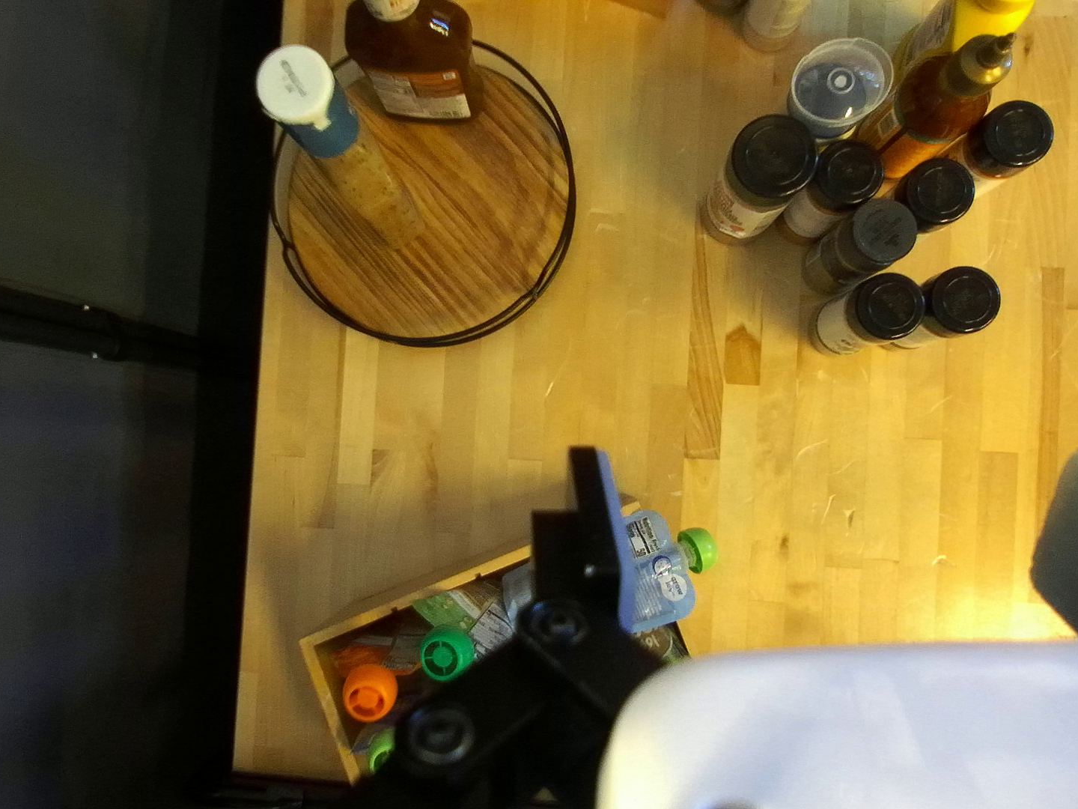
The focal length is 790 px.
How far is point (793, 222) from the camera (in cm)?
58.9
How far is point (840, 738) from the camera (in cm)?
7.1
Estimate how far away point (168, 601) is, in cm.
81.8
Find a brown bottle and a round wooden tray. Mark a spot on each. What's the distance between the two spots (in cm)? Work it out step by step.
Brown bottle: pixel (409, 34), depth: about 49.5 cm
Round wooden tray: pixel (433, 293), depth: about 62.7 cm
Gap across the image: about 14.2 cm
Depth gap = 62.7 - 49.5 = 13.2 cm
Straight-line distance = sqrt(gap across the image^2 + depth gap^2) = sqrt(14.2^2 + 13.2^2) = 19.4 cm
